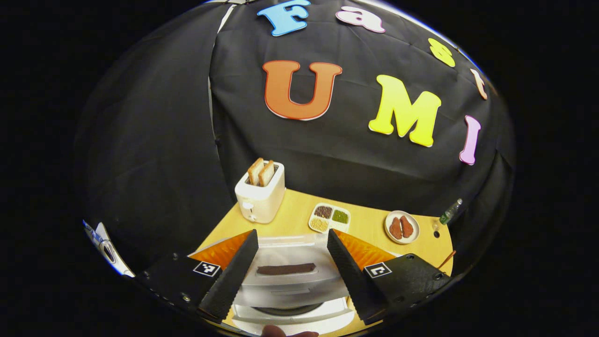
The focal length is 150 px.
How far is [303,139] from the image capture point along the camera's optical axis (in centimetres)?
58.7

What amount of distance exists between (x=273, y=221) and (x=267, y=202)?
12.5 centimetres

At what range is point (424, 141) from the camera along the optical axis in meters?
0.460

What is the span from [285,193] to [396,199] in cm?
55.6

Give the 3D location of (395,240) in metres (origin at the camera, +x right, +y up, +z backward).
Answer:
(0.356, -0.290, -0.401)

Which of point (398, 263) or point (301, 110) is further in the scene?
point (301, 110)

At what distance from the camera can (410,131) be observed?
0.469m

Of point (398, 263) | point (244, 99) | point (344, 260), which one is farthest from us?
point (244, 99)

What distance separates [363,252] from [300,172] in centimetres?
57.3

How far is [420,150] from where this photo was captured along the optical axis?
48.5cm

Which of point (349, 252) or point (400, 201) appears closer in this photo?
point (349, 252)

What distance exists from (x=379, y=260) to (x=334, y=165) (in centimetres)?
55.7

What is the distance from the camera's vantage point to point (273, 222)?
1.603ft

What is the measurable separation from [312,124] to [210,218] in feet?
2.683

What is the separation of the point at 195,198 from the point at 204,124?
420 mm

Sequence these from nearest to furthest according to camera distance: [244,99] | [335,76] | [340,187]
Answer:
[335,76] < [244,99] < [340,187]

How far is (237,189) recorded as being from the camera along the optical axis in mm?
408

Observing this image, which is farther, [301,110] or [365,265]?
[301,110]

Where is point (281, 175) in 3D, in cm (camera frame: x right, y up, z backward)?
(-5.7, -1.8, -48.9)

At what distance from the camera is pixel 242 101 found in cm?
53.9

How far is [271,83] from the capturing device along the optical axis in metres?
0.489

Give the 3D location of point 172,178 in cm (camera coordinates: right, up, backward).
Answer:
(-55.3, -3.8, -48.5)

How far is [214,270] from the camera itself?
0.061 m
